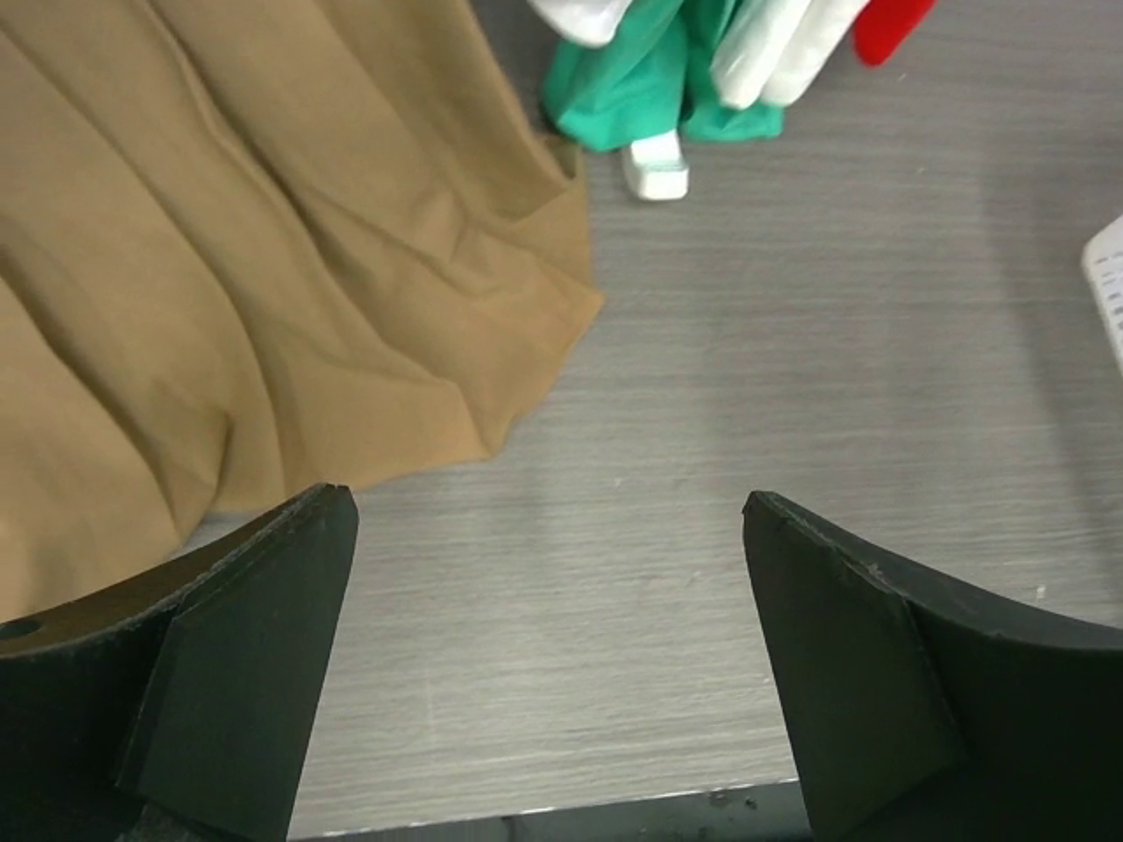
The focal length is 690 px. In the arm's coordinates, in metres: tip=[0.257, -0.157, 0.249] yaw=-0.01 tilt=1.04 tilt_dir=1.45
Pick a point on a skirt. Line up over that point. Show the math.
Skirt: pixel (230, 264)
Going straight down, the gripper lands at: (469, 523)
Offset right in the picture ~ -0.102 m
Offset up in the picture ~ 0.097 m
Picture right, in the arm's axes = (cos(yaw), sin(yaw)) = (cos(-0.01), sin(-0.01)) = (1.000, -0.010)
Picture up, in the arm's axes = (-sin(yaw), cos(yaw)) = (0.010, 1.000)
Move = offset right * picture right + offset up * picture up = -0.102 * (1.000, -0.010) + 0.097 * (0.010, 1.000) = (-0.101, 0.098) m
Target = tip + move = (0.257, -0.157) + (-0.101, 0.098) = (0.156, -0.059) m
Length of the move = sqrt((-0.101)**2 + 0.098**2) = 0.141 m
Already lined up (within 0.02 m)? 0.141 >= 0.02, so no
